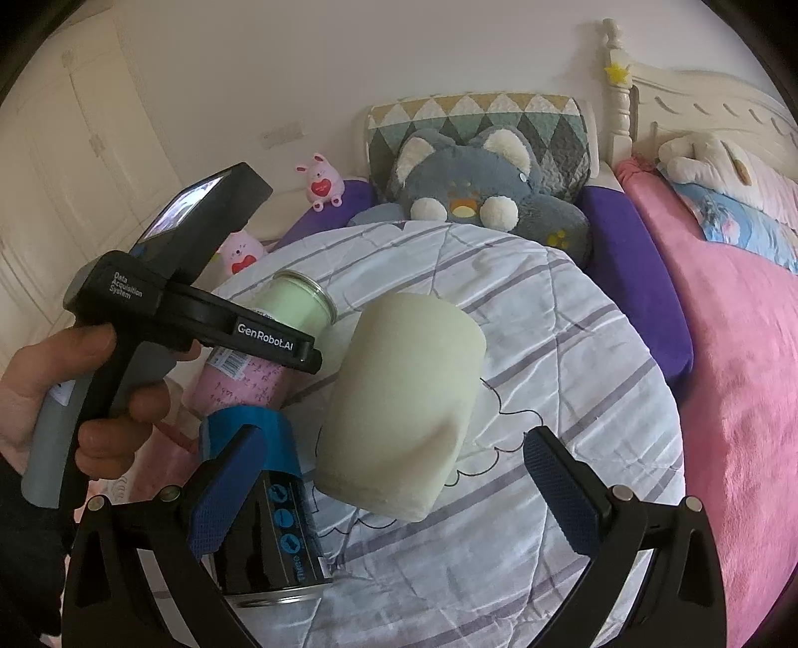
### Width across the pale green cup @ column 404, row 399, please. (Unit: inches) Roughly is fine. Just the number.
3

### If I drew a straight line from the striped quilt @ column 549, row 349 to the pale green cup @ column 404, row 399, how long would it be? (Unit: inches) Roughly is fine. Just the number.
5

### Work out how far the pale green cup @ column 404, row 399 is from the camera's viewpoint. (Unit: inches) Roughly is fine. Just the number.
5

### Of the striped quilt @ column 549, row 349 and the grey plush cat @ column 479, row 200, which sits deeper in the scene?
grey plush cat

